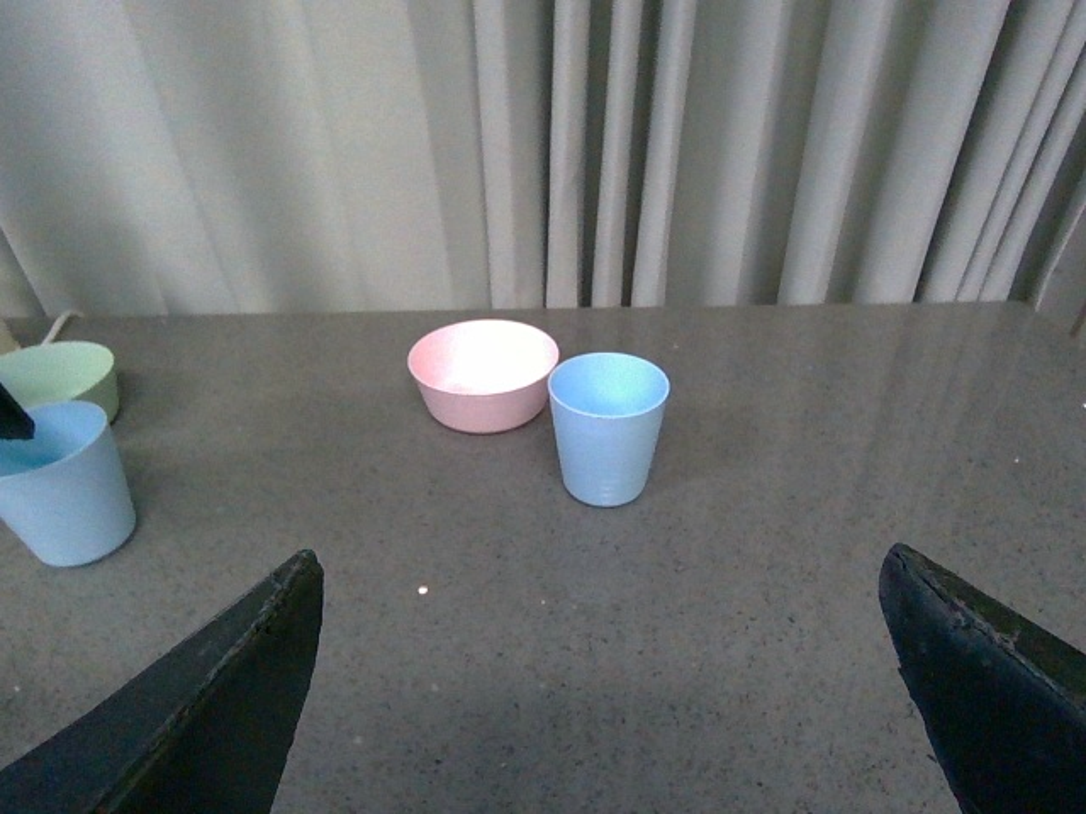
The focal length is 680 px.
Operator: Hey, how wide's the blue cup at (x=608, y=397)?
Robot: A grasp on the blue cup at (x=608, y=397) requires a jaw opening of about 6.5cm.
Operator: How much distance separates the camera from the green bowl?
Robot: From the look of it, the green bowl is 57.1cm from the camera.
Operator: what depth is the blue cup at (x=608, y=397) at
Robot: Along the camera's viewing axis, the blue cup at (x=608, y=397) is 47.2cm out.
